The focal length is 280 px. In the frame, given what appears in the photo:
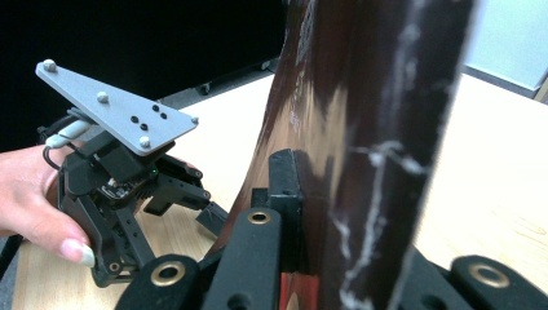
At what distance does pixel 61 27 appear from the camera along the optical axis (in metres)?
1.014

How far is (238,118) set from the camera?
0.399 meters

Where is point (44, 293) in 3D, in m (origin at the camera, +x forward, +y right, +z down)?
(0.249, -0.204, 0.124)

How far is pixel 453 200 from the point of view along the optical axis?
0.264 meters

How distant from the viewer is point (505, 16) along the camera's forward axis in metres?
1.173

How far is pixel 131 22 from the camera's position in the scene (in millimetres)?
1128

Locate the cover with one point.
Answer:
(381, 129)

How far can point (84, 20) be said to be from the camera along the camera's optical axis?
3.408 ft

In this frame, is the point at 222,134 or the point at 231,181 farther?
the point at 222,134

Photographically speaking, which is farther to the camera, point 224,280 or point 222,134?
point 222,134

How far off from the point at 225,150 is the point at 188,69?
1.182 m

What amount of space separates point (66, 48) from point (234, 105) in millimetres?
1021

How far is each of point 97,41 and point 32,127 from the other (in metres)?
0.454

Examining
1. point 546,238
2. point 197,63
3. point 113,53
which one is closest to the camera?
point 546,238

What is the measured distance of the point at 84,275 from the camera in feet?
0.841

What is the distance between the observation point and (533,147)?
0.982 feet

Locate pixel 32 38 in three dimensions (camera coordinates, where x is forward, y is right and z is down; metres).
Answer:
(0.988, -0.851, -0.414)

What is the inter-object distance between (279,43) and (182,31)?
564mm
